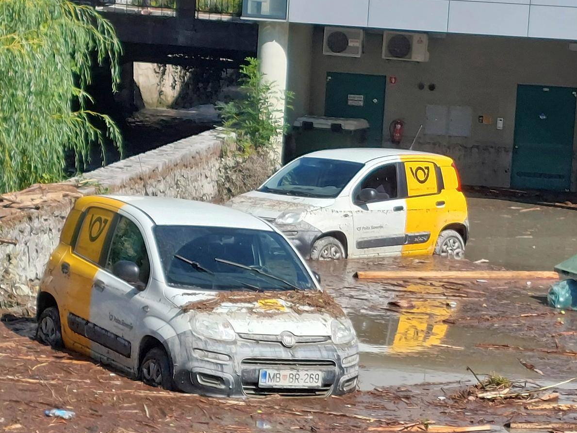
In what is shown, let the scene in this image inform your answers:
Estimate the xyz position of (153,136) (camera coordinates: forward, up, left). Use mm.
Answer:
(38464, 2886, 4878)

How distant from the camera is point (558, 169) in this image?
27.9 metres

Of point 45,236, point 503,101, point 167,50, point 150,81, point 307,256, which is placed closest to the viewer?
point 45,236

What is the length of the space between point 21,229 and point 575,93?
19.5 m

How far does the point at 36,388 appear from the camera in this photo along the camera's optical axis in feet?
28.0

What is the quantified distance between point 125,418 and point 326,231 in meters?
8.14

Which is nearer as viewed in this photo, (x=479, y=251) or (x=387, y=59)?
(x=479, y=251)

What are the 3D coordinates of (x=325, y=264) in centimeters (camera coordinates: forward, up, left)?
(1580, -72, -56)

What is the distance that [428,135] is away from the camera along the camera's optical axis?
93.2 feet

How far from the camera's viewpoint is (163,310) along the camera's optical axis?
8886 mm

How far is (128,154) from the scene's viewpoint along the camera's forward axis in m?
33.5

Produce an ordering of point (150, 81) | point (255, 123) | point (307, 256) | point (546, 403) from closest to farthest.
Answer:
point (546, 403) → point (307, 256) → point (255, 123) → point (150, 81)

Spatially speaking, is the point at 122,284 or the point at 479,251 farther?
the point at 479,251

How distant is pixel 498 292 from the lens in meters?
14.8

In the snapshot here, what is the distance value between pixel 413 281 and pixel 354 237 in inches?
56.8

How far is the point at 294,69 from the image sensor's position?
26.6 metres

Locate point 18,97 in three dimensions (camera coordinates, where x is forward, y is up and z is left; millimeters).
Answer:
(14628, 1629, 3691)

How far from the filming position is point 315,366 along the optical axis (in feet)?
28.8

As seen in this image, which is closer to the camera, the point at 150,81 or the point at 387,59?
the point at 387,59

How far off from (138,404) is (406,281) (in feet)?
24.4

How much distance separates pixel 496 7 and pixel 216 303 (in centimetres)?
1582

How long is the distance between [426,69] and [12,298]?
18620 millimetres

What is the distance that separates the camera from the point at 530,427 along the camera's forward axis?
859 cm
